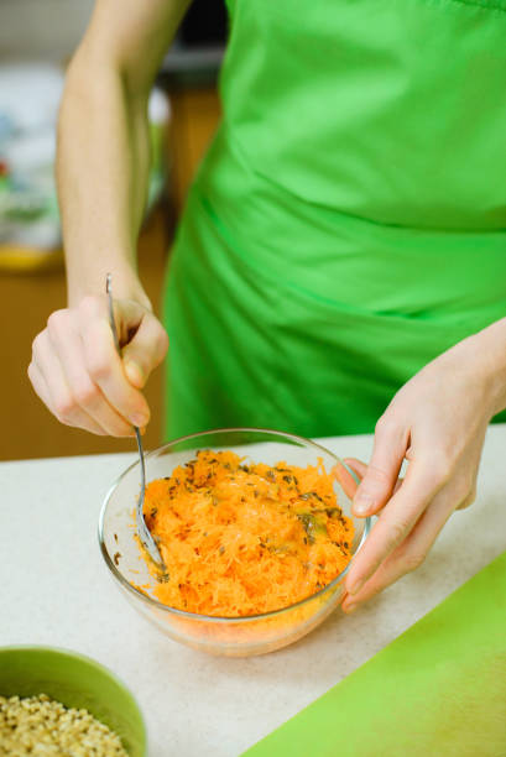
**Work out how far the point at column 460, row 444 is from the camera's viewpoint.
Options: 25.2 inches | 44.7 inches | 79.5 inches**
25.2 inches

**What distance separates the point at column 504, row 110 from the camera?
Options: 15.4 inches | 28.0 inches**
28.0 inches

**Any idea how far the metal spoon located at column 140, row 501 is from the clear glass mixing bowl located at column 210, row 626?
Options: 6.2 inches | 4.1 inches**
4.1 inches

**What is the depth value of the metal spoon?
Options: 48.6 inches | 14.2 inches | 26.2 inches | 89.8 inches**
26.2 inches

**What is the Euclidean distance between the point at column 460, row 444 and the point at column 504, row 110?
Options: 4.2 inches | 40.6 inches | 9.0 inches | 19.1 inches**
9.0 inches

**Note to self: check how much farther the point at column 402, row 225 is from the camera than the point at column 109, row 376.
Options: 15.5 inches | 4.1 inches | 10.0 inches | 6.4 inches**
6.4 inches

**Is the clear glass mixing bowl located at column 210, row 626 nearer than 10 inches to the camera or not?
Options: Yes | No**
No

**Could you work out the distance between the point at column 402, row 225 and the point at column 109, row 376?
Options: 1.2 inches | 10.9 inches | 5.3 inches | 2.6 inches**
10.9 inches

